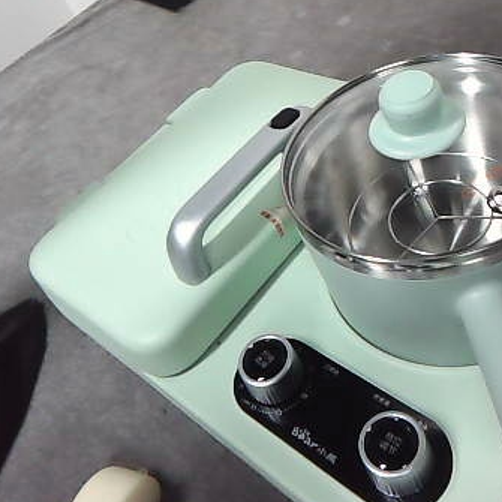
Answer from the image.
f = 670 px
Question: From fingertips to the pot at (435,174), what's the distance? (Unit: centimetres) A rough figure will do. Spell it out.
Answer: twenty-seven centimetres

